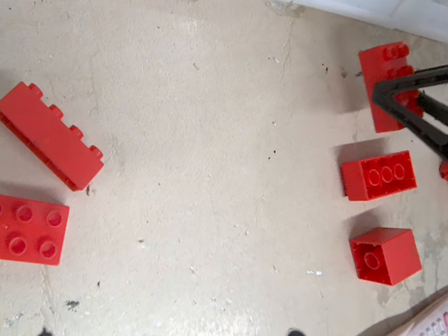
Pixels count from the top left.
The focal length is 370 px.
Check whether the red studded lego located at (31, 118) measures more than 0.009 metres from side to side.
yes
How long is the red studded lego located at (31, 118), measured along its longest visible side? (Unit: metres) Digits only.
0.06
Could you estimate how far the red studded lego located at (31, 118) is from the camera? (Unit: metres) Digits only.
0.20
